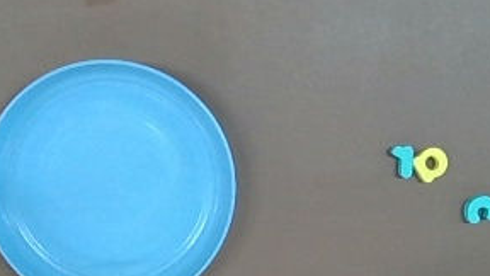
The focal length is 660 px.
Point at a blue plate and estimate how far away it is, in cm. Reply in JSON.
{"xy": [106, 171], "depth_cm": 52.6}
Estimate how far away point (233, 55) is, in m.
0.514
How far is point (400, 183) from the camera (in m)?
0.532
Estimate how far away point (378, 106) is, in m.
0.521
